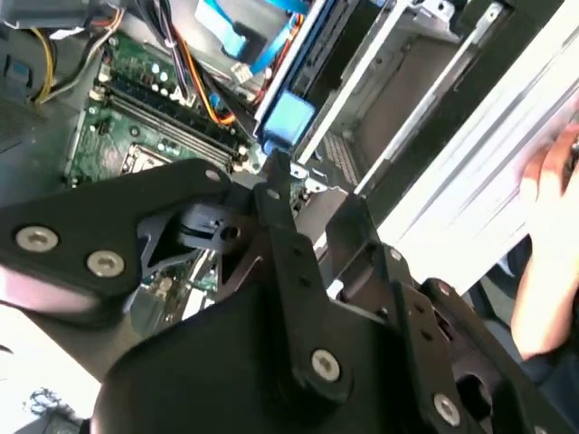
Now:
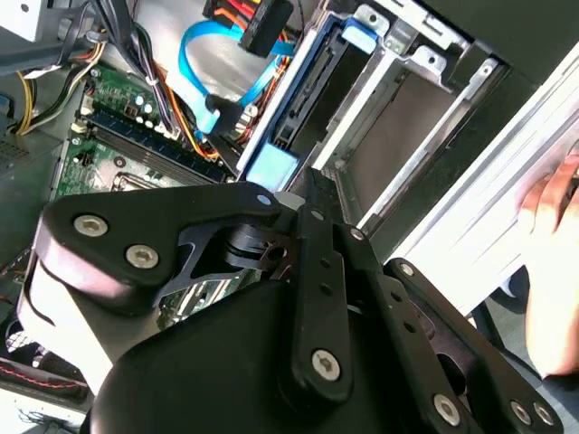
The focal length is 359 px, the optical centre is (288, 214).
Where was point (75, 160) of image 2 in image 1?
[92, 128]
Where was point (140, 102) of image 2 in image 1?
[156, 70]
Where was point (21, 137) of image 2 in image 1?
[40, 106]
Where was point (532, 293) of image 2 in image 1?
[533, 264]
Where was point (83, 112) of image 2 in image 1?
[101, 79]
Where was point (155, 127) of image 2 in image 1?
[170, 95]
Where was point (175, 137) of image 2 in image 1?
[190, 104]
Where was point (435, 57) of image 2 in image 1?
[444, 4]
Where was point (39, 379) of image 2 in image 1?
hidden
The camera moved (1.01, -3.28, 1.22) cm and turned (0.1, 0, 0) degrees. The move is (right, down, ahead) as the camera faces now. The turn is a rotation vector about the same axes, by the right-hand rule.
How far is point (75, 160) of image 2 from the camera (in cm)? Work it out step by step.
Same point in image 1: (92, 128)
Lens distortion: small
With the camera's turn undone = (92, 128) rotated by (-0.1, 0, 0) degrees = (92, 129)
Shift in y = 129 - 160 = -31 px
Pixels from centre = 129 - 214 = -85 px
Depth = (focal length * move down - pixels from centre * move ahead) / shift = (359 * (-3.28) - (-85) * 1.22) / (-31) = (-1177.52 - (-103.7)) / (-31) = -1073.82 / (-31) = 34.6 cm
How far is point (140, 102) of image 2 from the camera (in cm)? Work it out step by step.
Same point in image 1: (156, 70)
Lens distortion: small
With the camera's turn undone = (156, 70) rotated by (-0.1, 0, 0) degrees = (156, 71)
Shift in y = 71 - 102 = -31 px
Pixels from centre = 71 - 214 = -143 px
Depth = (focal length * move down - pixels from centre * move ahead) / shift = (359 * (-3.28) - (-143) * 1.22) / (-31) = (-1177.52 - (-174.46)) / (-31) = -1003.06 / (-31) = 32.4 cm
